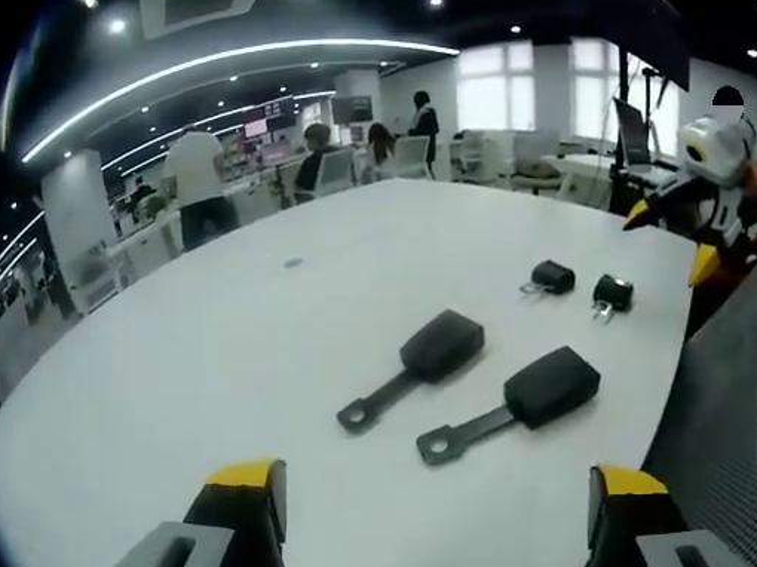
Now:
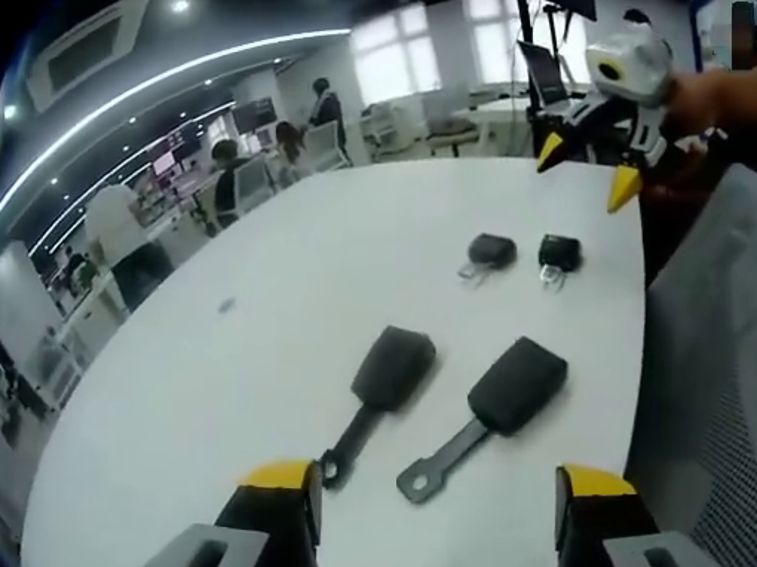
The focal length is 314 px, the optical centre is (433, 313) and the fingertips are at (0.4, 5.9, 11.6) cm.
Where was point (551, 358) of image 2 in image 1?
[587, 369]
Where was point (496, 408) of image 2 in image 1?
[529, 398]
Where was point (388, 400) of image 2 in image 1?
[430, 370]
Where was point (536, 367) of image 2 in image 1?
[572, 373]
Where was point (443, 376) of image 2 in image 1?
[484, 365]
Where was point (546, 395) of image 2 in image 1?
[576, 400]
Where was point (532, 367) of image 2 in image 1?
[568, 372]
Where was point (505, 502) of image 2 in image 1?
[517, 483]
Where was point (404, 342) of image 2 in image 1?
[458, 326]
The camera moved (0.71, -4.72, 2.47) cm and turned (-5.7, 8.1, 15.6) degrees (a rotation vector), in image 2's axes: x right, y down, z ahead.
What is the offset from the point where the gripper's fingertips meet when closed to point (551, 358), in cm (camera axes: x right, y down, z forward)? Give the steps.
In image 1: (587, 369)
Lens distortion: significant, but it mostly cancels in the depth
Without the rotation = (587, 369) rotated by (5.7, -8.1, -15.6) degrees = (539, 301)
Parallax in y = 301 - 358 = -57 px
Pixels from centre = 301 - 313 = -12 px
Depth = (focal length * move down - pixels from centre * move ahead) / parallax = (314 * (-4.72) - (-12) * 2.47) / (-57) = (-1482.08 - (-29.64)) / (-57) = -1452.44 / (-57) = 25.5 cm
Right of the camera ≈ 10.1 cm
Down from the camera ≈ 3.8 cm
Offset = (right, down, depth) - fingertips = (10.1, 3.8, 25.5) - (0.4, 5.9, 11.6) = (9.7, -2.1, 13.9) cm
Between the fingers? no
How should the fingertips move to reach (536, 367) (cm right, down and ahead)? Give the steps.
In image 1: (572, 373)
Lens distortion: small
Without the rotation = (572, 373) rotated by (5.7, -8.1, -15.6) degrees = (527, 308)
Parallax in y = 308 - 367 = -59 px
Pixels from centre = 308 - 313 = -5 px
Depth = (focal length * move down - pixels from centre * move ahead) / parallax = (314 * (-4.72) - (-5) * 2.47) / (-59) = (-1482.08 - (-12.35)) / (-59) = -1469.73 / (-59) = 24.9 cm
Right of the camera ≈ 8.6 cm
Down from the camera ≈ 4.4 cm
Offset = (right, down, depth) - fingertips = (8.6, 4.4, 24.9) - (0.4, 5.9, 11.6) = (8.2, -1.5, 13.3) cm
Between the fingers? no
